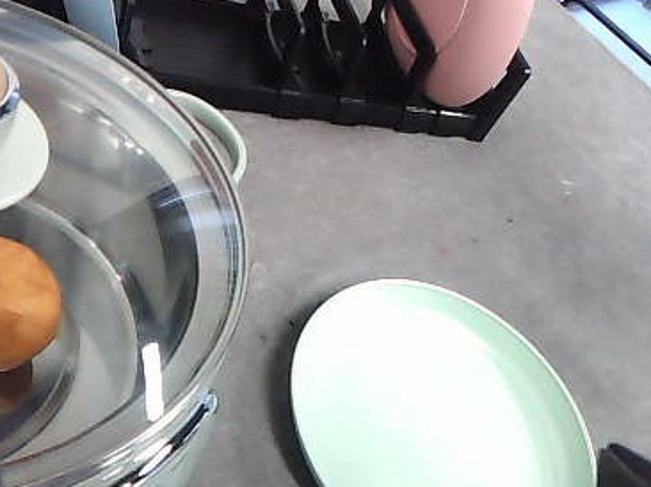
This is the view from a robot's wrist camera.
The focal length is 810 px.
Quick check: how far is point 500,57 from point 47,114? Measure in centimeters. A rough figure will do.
37 centimetres or so.
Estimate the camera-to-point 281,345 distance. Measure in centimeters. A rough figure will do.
It's about 49 centimetres away.
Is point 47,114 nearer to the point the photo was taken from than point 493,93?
Yes.
